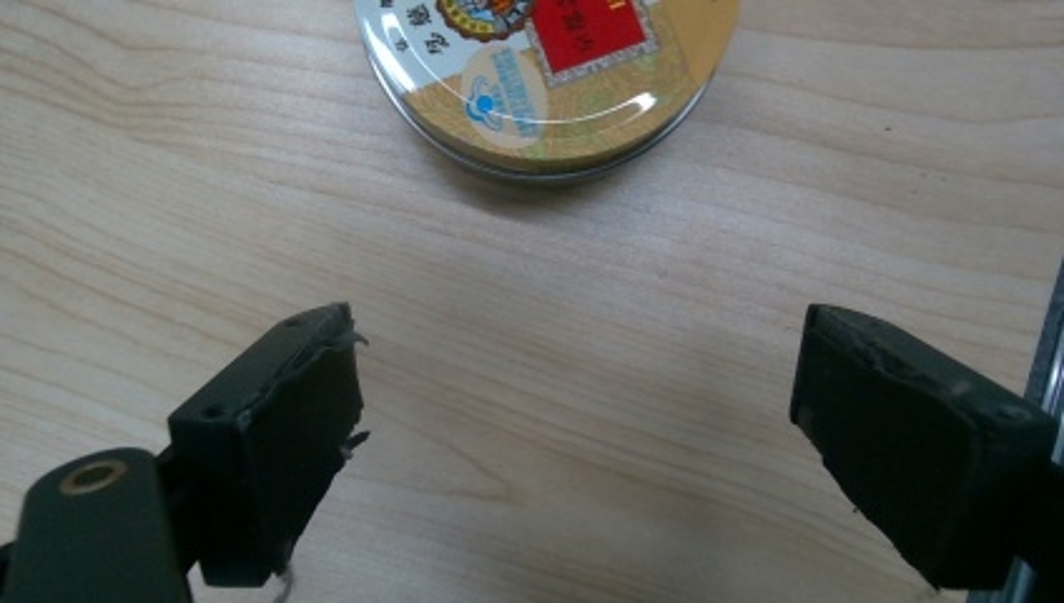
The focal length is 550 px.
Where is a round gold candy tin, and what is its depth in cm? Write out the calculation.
Pixel: (545, 86)
Edge pixels: (387, 90), (701, 90)
Size in pixels = 701 - 387 = 314 px
True size ~ 5.5 cm
Depth = focal length * true size / size in pixels = 550 * 5.5 / 314 = 9.6 cm
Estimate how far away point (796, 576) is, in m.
0.117
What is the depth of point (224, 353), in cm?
11.6
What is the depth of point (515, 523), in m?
0.116
